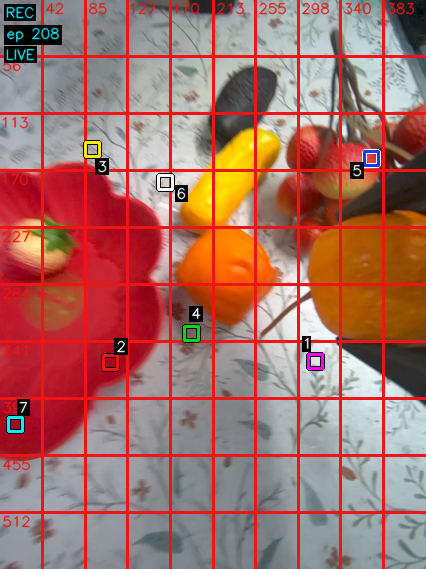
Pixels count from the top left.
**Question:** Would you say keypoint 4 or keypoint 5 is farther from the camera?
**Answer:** keypoint 4

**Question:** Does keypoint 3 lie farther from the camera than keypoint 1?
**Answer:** Yes

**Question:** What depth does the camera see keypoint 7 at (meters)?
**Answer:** 0.181

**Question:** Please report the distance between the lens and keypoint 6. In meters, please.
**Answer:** 0.273

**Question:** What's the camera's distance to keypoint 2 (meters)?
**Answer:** 0.192

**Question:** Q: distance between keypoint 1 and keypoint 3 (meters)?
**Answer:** 0.339

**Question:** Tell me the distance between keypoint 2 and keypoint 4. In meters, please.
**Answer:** 0.068

